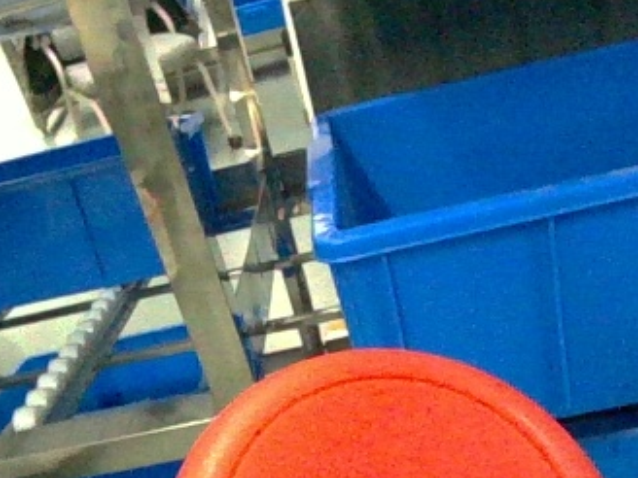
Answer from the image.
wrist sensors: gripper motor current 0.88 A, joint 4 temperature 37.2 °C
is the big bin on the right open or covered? it's open at the top
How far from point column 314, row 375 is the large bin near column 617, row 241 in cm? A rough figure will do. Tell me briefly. Roughly 42cm.
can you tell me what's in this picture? a tilted view of blue plastic bins around a metal frame with a row of small pale rollers, with a round red-orange object up close at the bottom.
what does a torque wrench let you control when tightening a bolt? how much torque you apply
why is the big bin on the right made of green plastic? it's not green, that bin is blue.
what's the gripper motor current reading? 0.88 A
